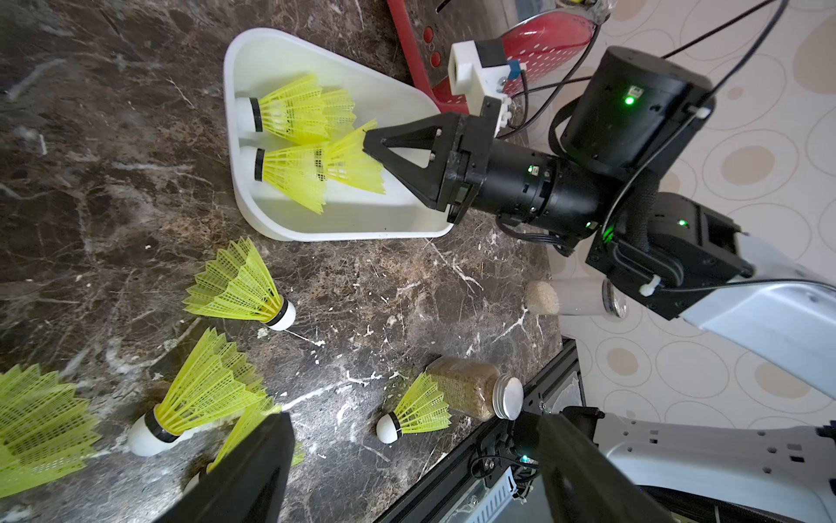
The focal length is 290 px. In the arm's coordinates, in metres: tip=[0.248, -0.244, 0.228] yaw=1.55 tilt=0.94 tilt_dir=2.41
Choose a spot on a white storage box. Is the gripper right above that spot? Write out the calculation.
White storage box: at (268, 59)
Spot straight below the gripper: (248, 360)
Error right in the image: about -0.020 m (as if seen from straight overhead; perspective puts the point's pixel right of the landing spot)
Error up in the image: about 0.228 m
Image right, in the arm's axes = (cos(yaw), sin(yaw)) = (cos(1.55), sin(1.55)) = (0.021, 1.000)
Image up, in the arm's axes = (-sin(yaw), cos(yaw)) = (-1.000, 0.021)
Move = error right * image right + error up * image up = -0.020 * (0.021, 1.000) + 0.228 * (-1.000, 0.021) = (-0.228, -0.015) m
Target = tip + move = (0.248, -0.244) + (-0.228, -0.015) = (0.020, -0.259) m
Length of the move = sqrt((-0.228)^2 + (-0.015)^2) = 0.228 m
Lined up (within 0.02 m)? 0.228 >= 0.02, so no
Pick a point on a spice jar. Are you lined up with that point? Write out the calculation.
Spice jar: at (483, 393)
Spot straight below the gripper: (248, 360)
Error right in the image: about 0.218 m
Error up in the image: about -0.043 m
Image right, in the arm's axes = (cos(yaw), sin(yaw)) = (cos(1.55), sin(1.55)) = (0.021, 1.000)
Image up, in the arm's axes = (-sin(yaw), cos(yaw)) = (-1.000, 0.021)
Move = error right * image right + error up * image up = 0.218 * (0.021, 1.000) + (-0.043) * (-1.000, 0.021) = (0.048, 0.217) m
Target = tip + move = (0.248, -0.244) + (0.048, 0.217) = (0.296, -0.027) m
Length of the move = sqrt(0.048^2 + 0.217^2) = 0.222 m
Lined up (within 0.02 m)? 0.222 >= 0.02, so no
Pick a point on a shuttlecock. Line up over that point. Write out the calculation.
Shuttlecock: at (422, 415)
Spot straight below the gripper: (248, 360)
Error right in the image: about 0.172 m
Error up in the image: about -0.065 m
Image right, in the arm's axes = (cos(yaw), sin(yaw)) = (cos(1.55), sin(1.55)) = (0.021, 1.000)
Image up, in the arm's axes = (-sin(yaw), cos(yaw)) = (-1.000, 0.021)
Move = error right * image right + error up * image up = 0.172 * (0.021, 1.000) + (-0.065) * (-1.000, 0.021) = (0.069, 0.171) m
Target = tip + move = (0.248, -0.244) + (0.069, 0.171) = (0.317, -0.073) m
Length of the move = sqrt(0.069^2 + 0.171^2) = 0.184 m
Lined up already (within 0.02 m)? 0.184 >= 0.02, so no
